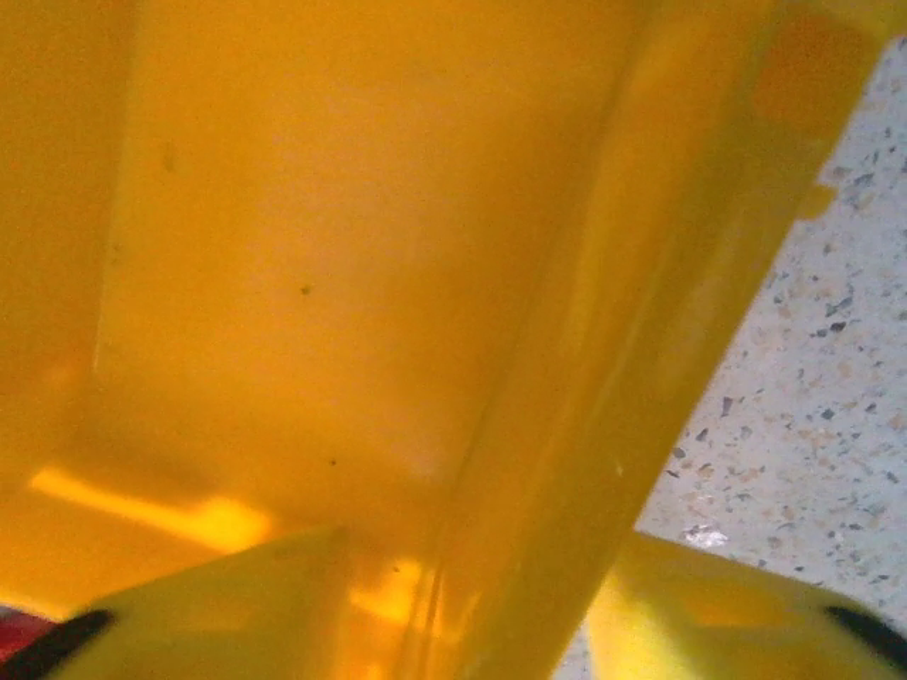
jaw alignment to the yellow bin at (379,284) (mm; count right and down as positive):
[-19, -29]
remaining stroke from fingertips to the yellow bin at (379,284) (mm):
50
